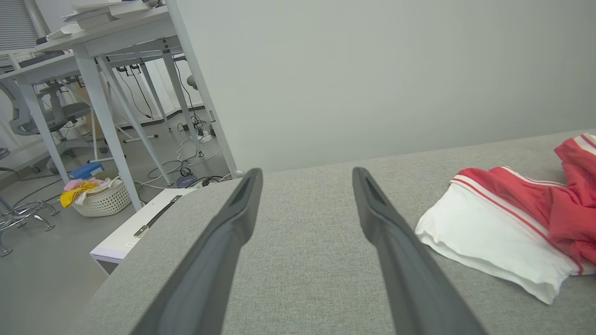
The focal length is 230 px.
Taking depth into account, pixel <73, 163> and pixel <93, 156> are 0.17 metres apart.
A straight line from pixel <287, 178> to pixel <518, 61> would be 0.63 metres long.
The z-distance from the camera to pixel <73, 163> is 1.99 metres.
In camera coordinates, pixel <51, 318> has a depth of 0.68 metres.
